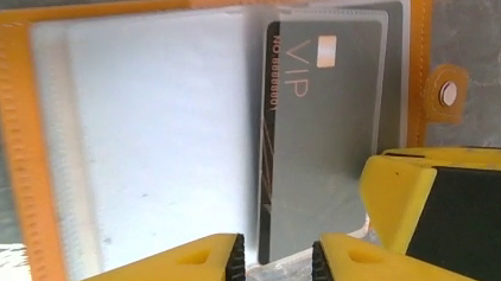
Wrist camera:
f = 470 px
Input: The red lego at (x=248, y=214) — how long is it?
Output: No red lego in this image
